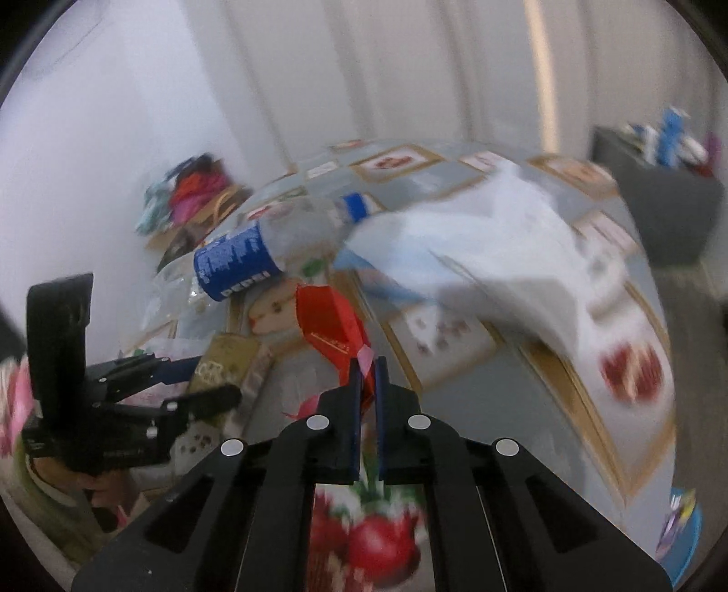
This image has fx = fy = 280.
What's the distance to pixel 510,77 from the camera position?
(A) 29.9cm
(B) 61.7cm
B
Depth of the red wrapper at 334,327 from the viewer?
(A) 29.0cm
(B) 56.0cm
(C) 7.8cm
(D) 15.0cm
D
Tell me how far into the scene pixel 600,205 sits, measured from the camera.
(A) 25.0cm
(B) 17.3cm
A
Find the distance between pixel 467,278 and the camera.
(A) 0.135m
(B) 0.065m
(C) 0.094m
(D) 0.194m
D
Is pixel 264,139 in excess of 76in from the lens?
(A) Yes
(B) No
B
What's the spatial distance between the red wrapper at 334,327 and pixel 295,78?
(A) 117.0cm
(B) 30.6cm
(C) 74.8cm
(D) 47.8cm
A
